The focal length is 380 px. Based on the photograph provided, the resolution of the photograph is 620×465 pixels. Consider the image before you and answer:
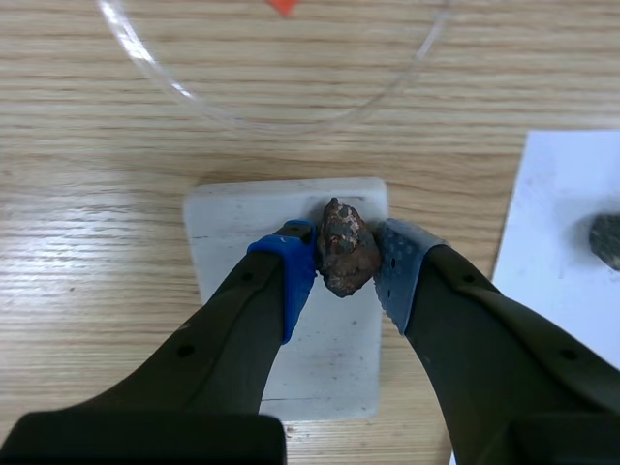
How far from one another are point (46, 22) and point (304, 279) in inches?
3.94

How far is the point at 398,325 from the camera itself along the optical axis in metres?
0.124

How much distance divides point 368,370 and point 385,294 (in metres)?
0.031

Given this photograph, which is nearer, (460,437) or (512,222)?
(460,437)

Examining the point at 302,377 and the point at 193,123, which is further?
the point at 302,377

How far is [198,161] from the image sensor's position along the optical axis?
115 millimetres

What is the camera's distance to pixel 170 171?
117 millimetres

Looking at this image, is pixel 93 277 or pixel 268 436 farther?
pixel 93 277

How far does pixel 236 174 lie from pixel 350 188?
0.035m

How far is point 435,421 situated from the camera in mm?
175

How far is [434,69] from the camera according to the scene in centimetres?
10.4

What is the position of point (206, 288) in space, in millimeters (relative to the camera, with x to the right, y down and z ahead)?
(-34, 15, 121)

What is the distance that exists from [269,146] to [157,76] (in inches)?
1.41

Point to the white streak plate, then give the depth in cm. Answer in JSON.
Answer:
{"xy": [233, 228], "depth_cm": 11.1}

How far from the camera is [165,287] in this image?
0.137 m

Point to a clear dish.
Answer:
(282, 68)

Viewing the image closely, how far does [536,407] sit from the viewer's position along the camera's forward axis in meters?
0.071

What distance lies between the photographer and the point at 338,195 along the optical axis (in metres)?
0.113

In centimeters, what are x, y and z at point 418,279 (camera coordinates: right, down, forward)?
(3.1, 1.2, 11.1)
